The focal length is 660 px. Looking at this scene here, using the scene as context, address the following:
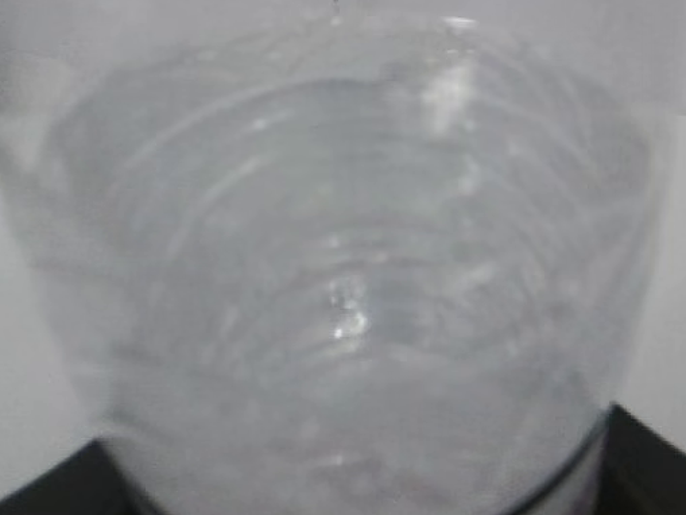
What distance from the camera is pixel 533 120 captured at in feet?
1.362

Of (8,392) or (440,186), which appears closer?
(8,392)

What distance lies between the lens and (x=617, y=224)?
348 millimetres

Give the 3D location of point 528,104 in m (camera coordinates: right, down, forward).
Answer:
(0.121, -0.100, 0.422)

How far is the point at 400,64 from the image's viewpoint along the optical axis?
0.435m

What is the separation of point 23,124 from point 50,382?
0.740ft

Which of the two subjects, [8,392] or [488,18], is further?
[488,18]

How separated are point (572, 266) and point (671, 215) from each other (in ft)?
0.219

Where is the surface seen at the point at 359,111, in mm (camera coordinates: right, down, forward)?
(10, -95, 424)

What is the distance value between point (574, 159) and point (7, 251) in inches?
12.33

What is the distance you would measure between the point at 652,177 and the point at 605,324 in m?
0.128

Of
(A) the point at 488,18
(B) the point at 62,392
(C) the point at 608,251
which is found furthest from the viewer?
(A) the point at 488,18

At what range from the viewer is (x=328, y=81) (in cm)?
43.6

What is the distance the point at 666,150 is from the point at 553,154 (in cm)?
6.5

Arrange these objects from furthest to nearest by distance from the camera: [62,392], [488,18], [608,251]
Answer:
1. [488,18]
2. [608,251]
3. [62,392]

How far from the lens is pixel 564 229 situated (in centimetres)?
34.6

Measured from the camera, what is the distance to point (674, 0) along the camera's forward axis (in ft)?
1.226

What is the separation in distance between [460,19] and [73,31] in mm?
264

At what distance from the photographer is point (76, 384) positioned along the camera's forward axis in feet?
0.885

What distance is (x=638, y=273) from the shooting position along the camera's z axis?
311 mm

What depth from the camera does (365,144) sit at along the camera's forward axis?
408 millimetres

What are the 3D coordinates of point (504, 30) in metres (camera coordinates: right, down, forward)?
(0.102, -0.143, 0.408)
